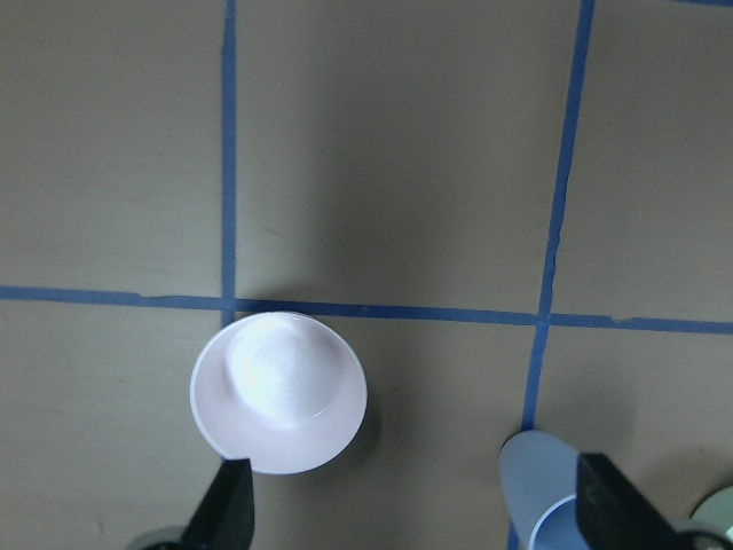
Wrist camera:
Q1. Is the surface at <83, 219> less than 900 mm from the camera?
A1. Yes

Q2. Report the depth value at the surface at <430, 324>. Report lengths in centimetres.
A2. 41 cm

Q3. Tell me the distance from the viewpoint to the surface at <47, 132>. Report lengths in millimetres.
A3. 365 mm

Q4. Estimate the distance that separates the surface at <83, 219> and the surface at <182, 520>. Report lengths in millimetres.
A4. 250 mm

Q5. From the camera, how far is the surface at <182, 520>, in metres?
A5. 0.43 m

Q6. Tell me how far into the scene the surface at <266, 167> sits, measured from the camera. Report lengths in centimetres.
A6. 38 cm

